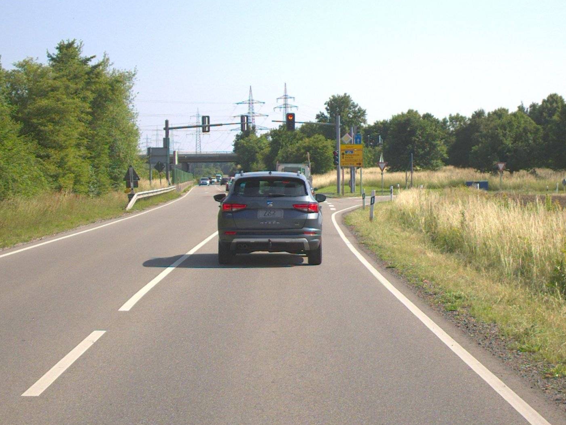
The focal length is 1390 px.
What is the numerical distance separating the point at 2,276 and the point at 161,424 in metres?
12.4

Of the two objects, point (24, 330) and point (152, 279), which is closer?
point (24, 330)

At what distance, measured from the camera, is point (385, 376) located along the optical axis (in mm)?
10682

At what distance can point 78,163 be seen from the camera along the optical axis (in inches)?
2387

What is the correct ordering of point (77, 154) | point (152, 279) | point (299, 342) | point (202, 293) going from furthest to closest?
point (77, 154), point (152, 279), point (202, 293), point (299, 342)

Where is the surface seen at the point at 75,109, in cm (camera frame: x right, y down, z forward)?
(-917, -451, 6136)

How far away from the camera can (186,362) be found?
11290mm

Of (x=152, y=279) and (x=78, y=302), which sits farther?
(x=152, y=279)

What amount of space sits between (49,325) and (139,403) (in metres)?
4.73

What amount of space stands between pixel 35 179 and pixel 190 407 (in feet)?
120

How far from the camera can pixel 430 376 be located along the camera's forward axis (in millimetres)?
10641

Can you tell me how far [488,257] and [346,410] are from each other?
1754 centimetres

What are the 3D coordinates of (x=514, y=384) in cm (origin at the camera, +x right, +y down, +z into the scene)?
(171, 126, 1029)

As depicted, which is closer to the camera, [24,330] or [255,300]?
[24,330]

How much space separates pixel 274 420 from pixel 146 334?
15.8 ft

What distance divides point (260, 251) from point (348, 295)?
5.93 metres

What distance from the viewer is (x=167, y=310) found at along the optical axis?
51.0 feet

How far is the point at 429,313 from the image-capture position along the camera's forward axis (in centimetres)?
1544

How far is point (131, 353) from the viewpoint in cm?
1188

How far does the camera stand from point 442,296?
17762mm

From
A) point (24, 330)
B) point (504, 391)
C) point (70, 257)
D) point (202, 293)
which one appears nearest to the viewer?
point (504, 391)

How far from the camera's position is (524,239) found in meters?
23.6

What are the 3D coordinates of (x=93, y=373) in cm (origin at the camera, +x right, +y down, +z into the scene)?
(-145, 122, 1063)
